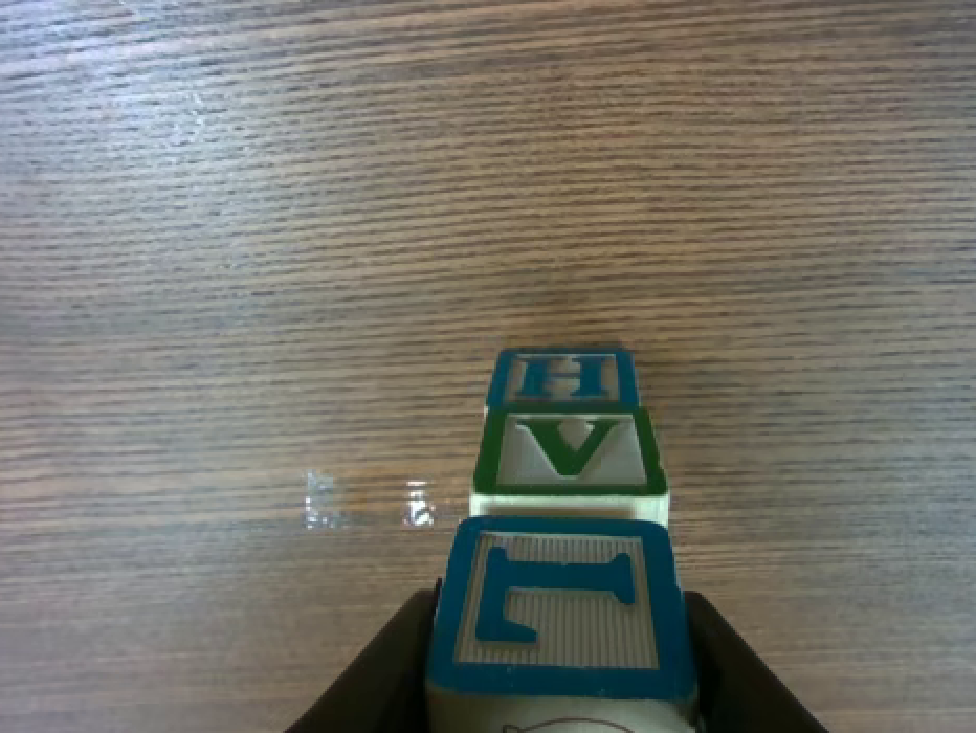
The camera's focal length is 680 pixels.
(1) Looking down the gripper's axis, how far ahead of the tips is the blue-faced top cube seen at (570,375), in centimeters? Tell me briefly.
Solution: That'd be 4.9 centimeters.
(2) wrist cam: the blue-faced top cube seen at (570,375) above or below the jaws' center line, how far
(Unit: centimeters) Tell me briefly.
Solution: Should be 1.5 centimeters up.
